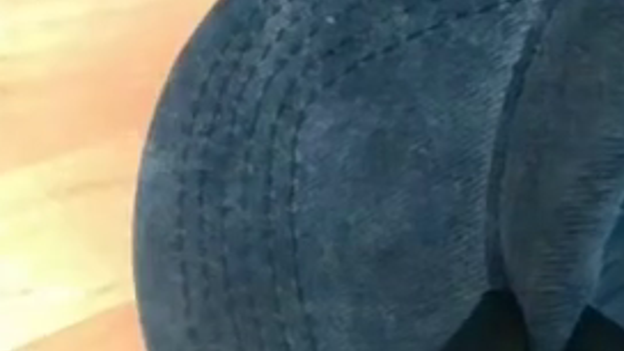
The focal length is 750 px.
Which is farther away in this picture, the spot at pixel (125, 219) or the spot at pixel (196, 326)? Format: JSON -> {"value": "spot at pixel (125, 219)"}
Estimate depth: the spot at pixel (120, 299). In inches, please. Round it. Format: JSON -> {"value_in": 9}
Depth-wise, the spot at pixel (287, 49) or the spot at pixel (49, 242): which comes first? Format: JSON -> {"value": "spot at pixel (287, 49)"}
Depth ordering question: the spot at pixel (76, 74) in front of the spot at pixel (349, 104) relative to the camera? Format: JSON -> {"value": false}
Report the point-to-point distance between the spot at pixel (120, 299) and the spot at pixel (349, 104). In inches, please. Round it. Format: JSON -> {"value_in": 6}
